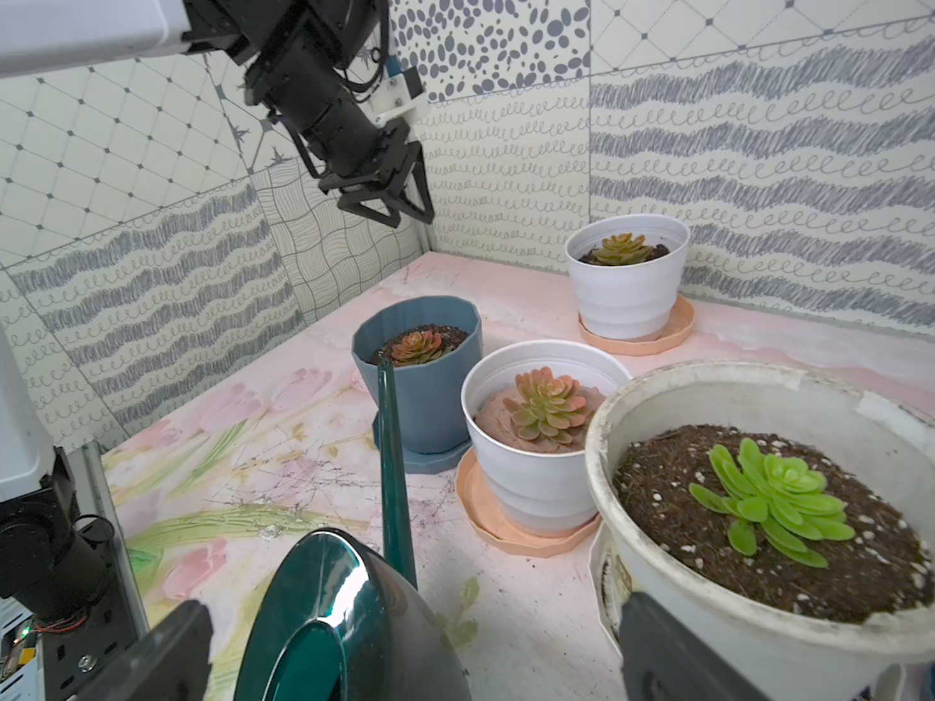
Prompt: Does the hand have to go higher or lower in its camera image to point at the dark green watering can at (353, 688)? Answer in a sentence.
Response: To line up on the dark green watering can at (353, 688), the camera view shows the gripper should go down.

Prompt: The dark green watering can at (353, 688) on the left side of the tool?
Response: yes

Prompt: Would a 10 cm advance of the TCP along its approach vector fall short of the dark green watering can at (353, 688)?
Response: no

